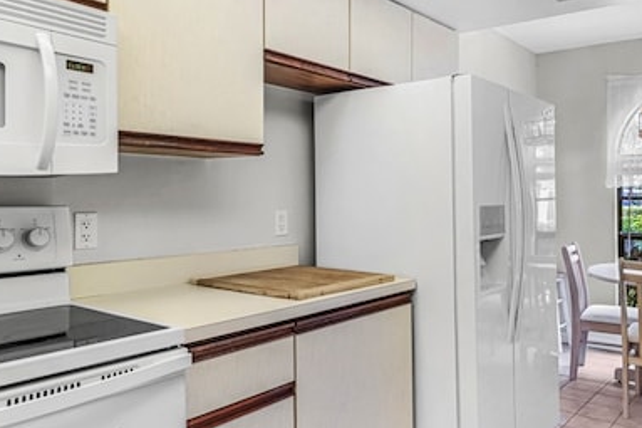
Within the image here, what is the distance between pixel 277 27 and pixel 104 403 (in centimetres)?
137

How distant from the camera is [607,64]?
14.8ft

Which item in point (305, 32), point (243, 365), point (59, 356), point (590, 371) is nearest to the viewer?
point (59, 356)

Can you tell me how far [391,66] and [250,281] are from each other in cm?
117

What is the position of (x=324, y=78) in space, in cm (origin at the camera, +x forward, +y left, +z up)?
(231, -2, 54)

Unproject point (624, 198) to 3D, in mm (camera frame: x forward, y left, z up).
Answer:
(4548, -2572, 131)

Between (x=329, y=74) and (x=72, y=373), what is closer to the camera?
(x=72, y=373)

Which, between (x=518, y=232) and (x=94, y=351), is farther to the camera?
(x=518, y=232)

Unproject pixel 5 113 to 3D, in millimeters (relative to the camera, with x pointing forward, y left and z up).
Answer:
(1468, 724, 234)

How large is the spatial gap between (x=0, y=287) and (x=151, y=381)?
0.58m

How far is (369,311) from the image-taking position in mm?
2057

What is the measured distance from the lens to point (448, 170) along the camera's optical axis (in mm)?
2134

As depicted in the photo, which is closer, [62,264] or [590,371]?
[62,264]

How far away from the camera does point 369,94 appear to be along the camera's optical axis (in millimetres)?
2378

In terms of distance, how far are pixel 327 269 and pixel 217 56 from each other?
0.99 metres

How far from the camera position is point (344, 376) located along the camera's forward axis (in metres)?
1.97

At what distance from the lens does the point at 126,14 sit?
5.64 feet

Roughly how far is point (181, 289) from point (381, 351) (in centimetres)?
75

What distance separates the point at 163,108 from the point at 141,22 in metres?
0.24

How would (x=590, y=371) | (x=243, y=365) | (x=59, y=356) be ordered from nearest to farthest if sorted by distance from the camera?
(x=59, y=356) < (x=243, y=365) < (x=590, y=371)

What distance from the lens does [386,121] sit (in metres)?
2.32

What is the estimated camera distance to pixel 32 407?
1.21 m

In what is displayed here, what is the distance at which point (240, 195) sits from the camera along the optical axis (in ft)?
7.93
